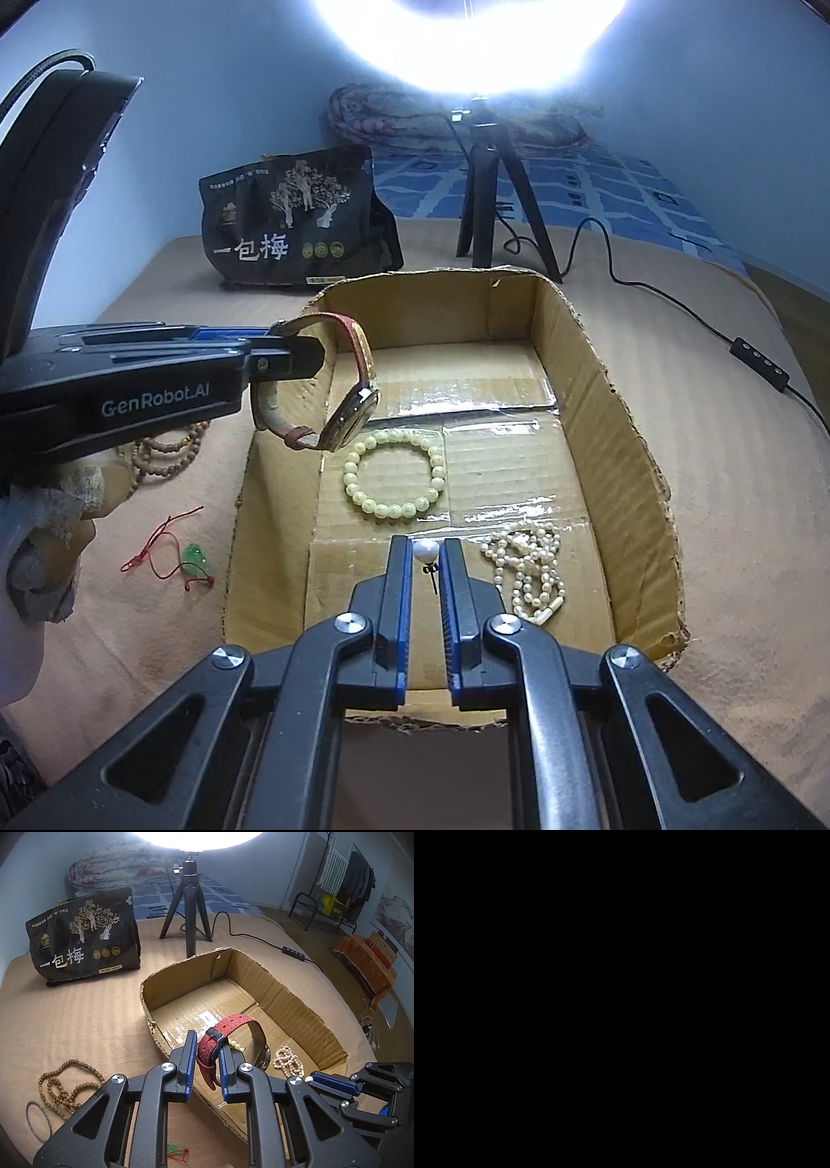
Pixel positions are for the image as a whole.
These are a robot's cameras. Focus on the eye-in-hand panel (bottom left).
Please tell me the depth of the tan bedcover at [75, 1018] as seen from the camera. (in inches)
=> 7.8 inches
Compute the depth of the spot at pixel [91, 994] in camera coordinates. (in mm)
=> 232 millimetres
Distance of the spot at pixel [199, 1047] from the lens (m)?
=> 0.107 metres
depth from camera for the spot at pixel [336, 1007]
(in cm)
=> 30.2 centimetres
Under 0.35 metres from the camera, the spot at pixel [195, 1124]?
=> yes
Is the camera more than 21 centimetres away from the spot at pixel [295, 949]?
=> yes
